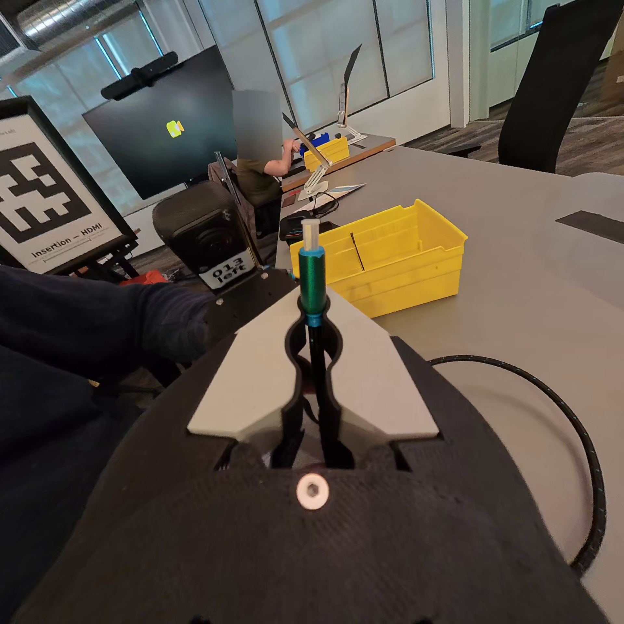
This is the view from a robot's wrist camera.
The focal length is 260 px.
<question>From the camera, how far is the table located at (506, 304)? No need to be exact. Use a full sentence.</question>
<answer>The depth at the table located at (506, 304) is 38 centimeters.</answer>
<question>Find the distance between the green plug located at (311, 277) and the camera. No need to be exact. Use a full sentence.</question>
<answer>Judging by eye, the green plug located at (311, 277) is 10 centimeters from the camera.</answer>
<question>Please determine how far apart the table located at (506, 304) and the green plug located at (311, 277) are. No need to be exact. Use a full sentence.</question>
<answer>Measured in 3D, the distance from the table located at (506, 304) to the green plug located at (311, 277) is 39 centimeters.</answer>
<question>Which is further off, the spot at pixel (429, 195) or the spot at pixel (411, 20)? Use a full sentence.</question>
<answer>Looking at the spot at pixel (429, 195) and the spot at pixel (411, 20), the one further back is the spot at pixel (411, 20).</answer>
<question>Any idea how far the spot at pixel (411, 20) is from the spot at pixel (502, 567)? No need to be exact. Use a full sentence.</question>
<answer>The straight-line distance between the spot at pixel (411, 20) and the spot at pixel (502, 567) is 575 centimeters.</answer>
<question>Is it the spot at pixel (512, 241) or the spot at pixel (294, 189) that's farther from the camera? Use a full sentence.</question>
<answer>Seen from the camera, of the spot at pixel (512, 241) and the spot at pixel (294, 189) the further one is the spot at pixel (294, 189).</answer>
